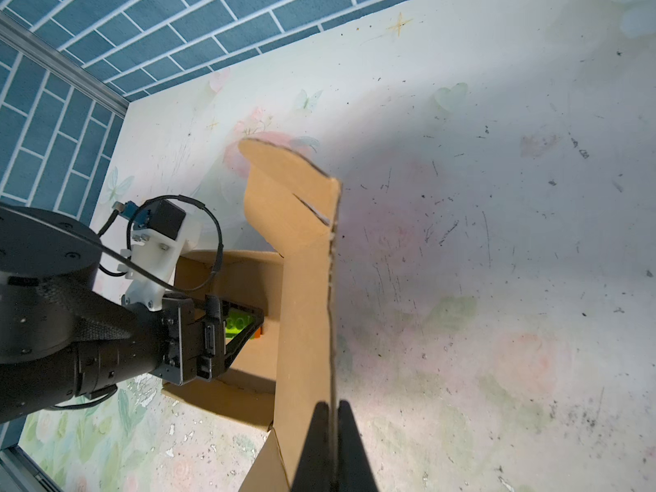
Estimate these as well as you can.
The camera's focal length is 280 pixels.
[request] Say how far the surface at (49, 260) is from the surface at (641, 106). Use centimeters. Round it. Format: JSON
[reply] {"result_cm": 43}
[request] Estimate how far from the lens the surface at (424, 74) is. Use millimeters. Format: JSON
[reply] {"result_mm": 334}
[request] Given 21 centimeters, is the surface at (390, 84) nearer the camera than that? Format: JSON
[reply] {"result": false}
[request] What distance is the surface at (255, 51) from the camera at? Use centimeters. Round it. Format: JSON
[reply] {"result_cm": 51}
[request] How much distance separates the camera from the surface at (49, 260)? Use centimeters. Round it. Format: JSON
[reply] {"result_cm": 14}
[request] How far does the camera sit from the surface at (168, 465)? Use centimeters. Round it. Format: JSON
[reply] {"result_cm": 34}
